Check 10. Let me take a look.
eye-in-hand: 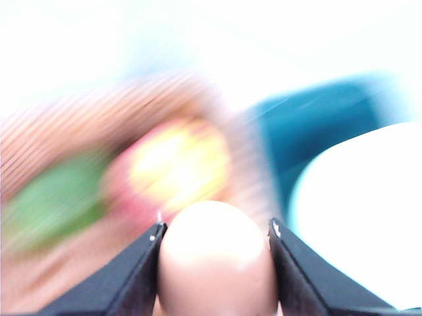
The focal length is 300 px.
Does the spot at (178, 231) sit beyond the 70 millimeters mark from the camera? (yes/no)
yes
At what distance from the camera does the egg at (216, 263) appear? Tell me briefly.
Estimated at 92 millimeters.
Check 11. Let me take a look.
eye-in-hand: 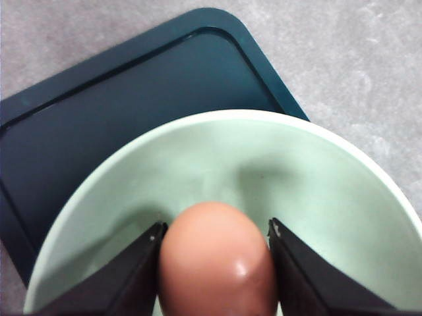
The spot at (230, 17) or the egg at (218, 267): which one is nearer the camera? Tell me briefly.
The egg at (218, 267), I think.
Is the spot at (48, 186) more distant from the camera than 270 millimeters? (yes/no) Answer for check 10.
no
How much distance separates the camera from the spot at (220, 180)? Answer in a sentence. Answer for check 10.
It's 226 millimeters away.
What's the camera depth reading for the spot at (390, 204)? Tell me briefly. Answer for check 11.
Approximately 106 millimeters.
